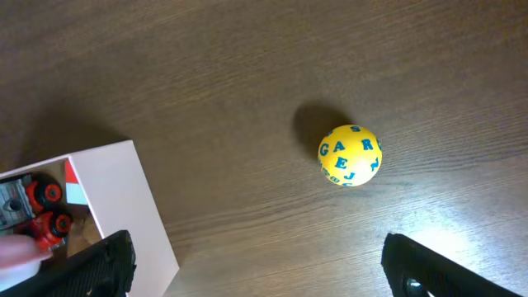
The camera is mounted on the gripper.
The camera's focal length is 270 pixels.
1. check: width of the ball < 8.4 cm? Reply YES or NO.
YES.
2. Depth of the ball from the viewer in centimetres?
26
